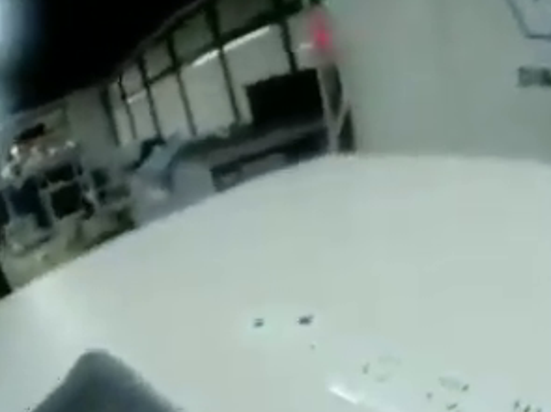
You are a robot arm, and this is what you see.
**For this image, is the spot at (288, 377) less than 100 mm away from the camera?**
No.

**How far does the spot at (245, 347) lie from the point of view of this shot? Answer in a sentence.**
The spot at (245, 347) sits about 252 mm away.

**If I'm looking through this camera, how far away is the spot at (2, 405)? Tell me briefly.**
Estimated at 237 mm.

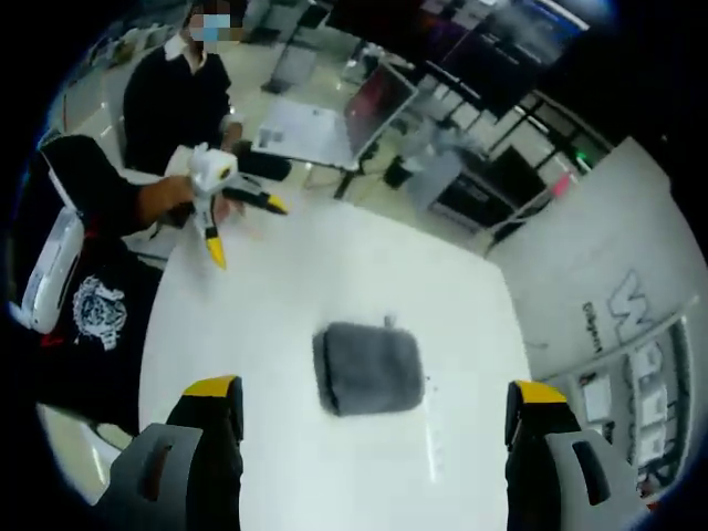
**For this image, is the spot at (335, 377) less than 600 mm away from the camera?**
Yes.

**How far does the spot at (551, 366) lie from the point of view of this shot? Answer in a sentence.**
The spot at (551, 366) sits about 1795 mm away.

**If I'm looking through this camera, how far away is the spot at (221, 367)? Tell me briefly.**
Estimated at 310 mm.

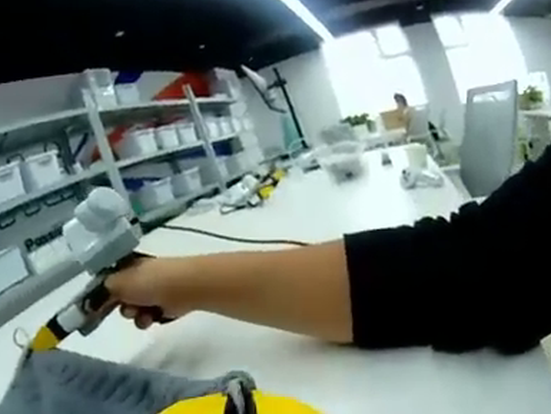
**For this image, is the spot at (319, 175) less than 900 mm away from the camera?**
No.

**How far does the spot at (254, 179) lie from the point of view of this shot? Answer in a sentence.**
The spot at (254, 179) sits about 1393 mm away.

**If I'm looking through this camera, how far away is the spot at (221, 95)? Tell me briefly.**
Estimated at 4456 mm.

